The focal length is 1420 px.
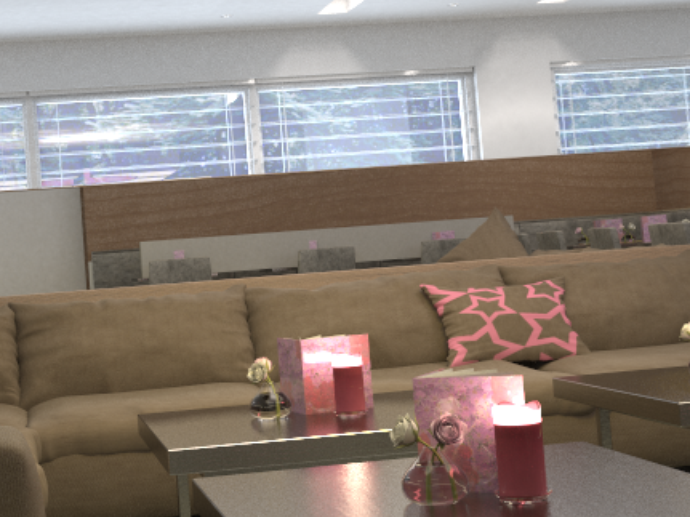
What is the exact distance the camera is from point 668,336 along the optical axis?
434cm

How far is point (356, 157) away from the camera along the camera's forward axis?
37.2 ft

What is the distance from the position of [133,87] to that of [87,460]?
25.0 feet

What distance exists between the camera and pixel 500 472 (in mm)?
1911

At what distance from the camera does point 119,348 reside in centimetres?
397

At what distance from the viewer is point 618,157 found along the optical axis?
15.4 feet

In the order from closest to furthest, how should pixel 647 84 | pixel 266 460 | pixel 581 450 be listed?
pixel 581 450
pixel 266 460
pixel 647 84

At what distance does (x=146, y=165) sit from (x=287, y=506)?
356 inches

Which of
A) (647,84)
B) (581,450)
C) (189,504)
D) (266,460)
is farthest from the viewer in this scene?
(647,84)

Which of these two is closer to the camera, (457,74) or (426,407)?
(426,407)

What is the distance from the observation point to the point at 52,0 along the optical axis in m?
9.04

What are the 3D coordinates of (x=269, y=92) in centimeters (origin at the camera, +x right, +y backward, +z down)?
(-60, -1117, -132)

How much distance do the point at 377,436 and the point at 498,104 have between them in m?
8.94

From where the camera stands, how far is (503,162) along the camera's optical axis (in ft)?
15.1

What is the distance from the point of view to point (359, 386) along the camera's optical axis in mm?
2967

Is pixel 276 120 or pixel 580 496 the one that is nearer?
pixel 580 496

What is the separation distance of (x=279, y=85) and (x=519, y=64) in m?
1.96

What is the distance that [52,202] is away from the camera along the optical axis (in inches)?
169

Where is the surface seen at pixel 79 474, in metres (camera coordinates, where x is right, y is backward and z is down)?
(-0.65, -3.46, 0.53)

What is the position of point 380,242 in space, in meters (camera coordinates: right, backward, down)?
(0.11, -4.52, -0.05)

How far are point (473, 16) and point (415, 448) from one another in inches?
350

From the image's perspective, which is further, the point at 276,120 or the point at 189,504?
the point at 276,120

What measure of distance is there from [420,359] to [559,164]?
91cm
